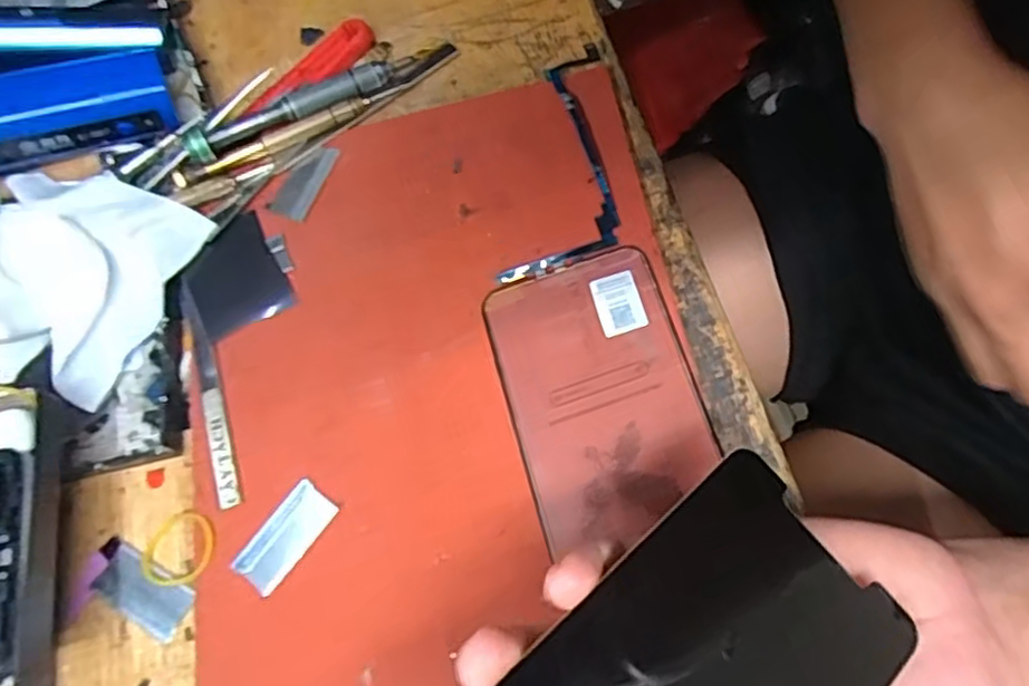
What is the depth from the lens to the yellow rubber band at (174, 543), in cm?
28.7
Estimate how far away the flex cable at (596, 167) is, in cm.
33.8
